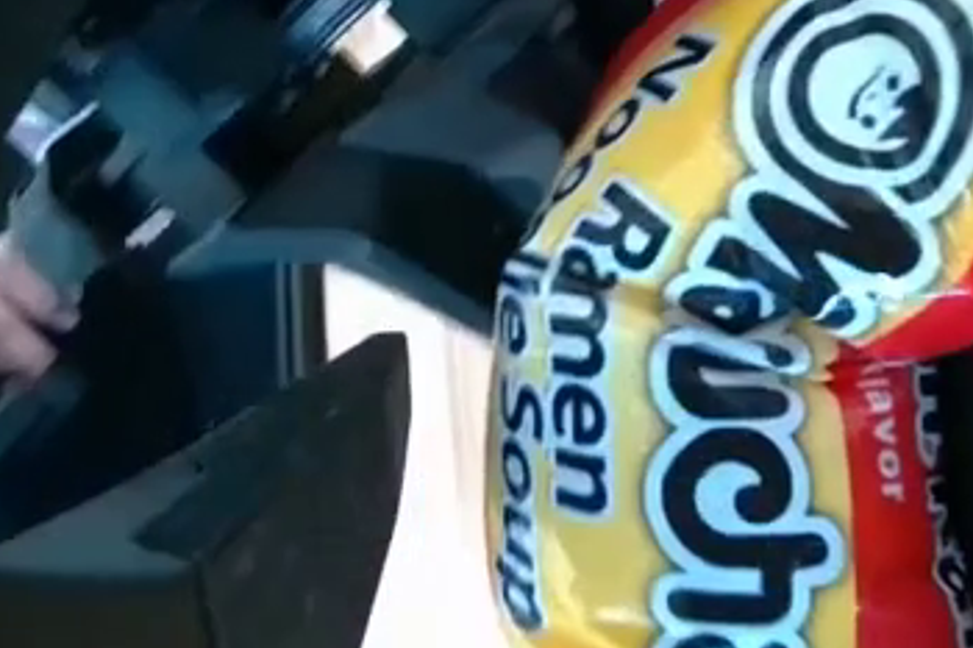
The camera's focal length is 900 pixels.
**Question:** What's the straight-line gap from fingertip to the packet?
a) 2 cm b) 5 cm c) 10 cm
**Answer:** b

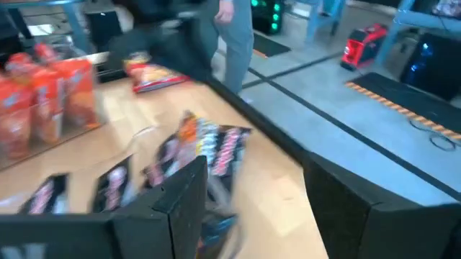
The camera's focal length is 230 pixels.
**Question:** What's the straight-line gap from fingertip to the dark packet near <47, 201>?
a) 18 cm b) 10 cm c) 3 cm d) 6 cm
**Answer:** a

